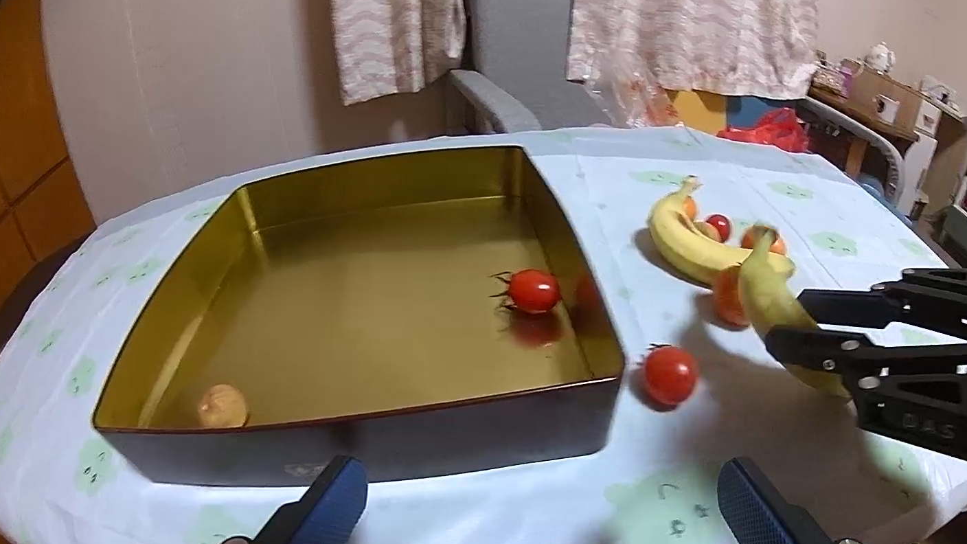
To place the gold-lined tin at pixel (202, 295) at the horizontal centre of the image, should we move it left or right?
Right.
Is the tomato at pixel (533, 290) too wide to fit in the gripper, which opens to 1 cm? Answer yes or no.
Yes.
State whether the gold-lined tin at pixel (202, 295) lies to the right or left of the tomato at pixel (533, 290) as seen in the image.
Left.
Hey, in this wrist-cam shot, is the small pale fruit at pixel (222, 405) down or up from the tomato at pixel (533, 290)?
Down.
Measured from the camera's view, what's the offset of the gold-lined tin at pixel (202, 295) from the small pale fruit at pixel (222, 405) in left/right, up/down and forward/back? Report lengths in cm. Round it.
Left: 10 cm, up: 7 cm and forward: 8 cm.
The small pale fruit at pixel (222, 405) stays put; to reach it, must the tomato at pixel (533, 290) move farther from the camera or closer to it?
Closer.
